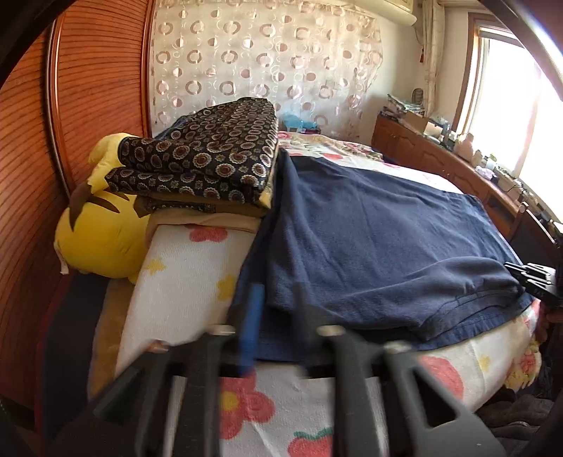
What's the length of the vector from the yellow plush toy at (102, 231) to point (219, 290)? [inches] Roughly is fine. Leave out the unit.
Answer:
12
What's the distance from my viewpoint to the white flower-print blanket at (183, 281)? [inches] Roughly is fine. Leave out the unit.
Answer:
6
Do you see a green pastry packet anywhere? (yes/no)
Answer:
No
